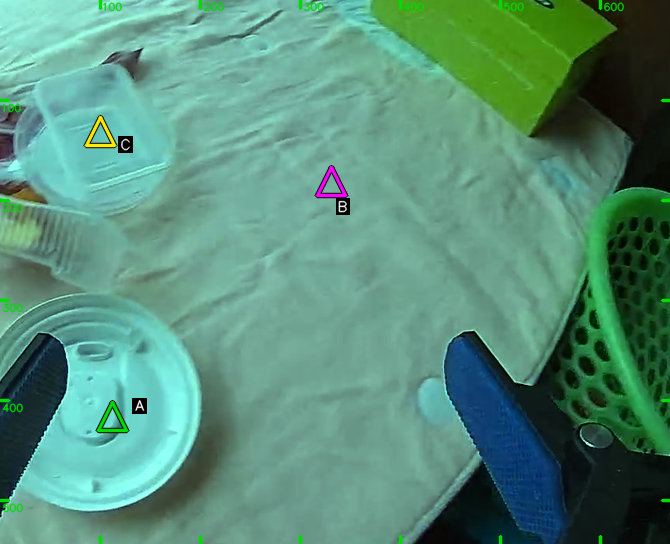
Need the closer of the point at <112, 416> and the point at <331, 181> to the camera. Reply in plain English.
The point at <112, 416>.
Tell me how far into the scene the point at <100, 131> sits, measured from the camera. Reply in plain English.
25.7 centimeters.
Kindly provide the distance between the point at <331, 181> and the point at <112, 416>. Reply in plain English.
18.9 centimeters or so.
